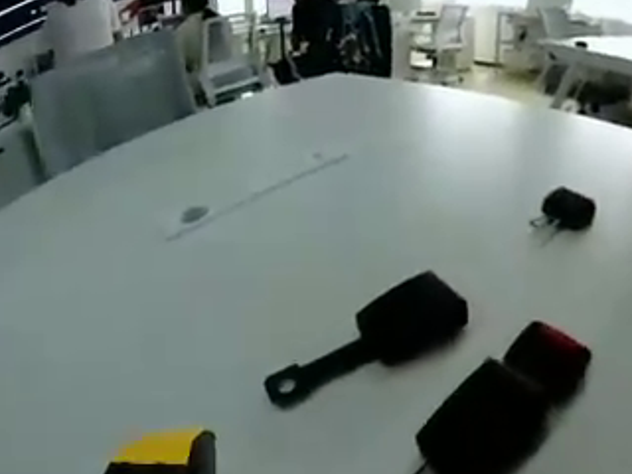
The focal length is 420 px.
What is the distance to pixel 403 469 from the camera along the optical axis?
219 mm

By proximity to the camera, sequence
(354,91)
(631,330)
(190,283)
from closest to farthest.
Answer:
(631,330), (190,283), (354,91)

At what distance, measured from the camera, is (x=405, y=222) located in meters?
0.44

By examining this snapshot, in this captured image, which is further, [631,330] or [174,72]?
[174,72]

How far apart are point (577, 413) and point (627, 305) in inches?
4.99

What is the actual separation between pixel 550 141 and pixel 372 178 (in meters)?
0.30

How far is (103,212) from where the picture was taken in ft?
2.04

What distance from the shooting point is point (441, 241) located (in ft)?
1.32

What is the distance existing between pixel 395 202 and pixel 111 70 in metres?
0.91

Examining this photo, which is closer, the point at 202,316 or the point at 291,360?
the point at 291,360

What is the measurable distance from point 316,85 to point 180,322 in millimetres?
872

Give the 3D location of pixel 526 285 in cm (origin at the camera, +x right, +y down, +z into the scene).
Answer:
(17.9, 4.3, 32.5)

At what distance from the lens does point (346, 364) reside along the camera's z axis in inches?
11.45

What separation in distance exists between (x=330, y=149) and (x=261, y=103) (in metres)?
0.43

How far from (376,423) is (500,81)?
12.508ft

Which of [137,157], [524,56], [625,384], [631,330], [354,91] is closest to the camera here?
[625,384]

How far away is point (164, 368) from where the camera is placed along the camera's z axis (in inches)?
12.90

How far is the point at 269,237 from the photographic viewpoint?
1.531 ft

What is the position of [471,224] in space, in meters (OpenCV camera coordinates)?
(0.163, -0.014, 0.419)

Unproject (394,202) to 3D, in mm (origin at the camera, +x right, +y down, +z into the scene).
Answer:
(91, -41, 484)

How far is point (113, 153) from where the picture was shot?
0.92 m

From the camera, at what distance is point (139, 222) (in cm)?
56.4

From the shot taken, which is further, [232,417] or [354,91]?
[354,91]
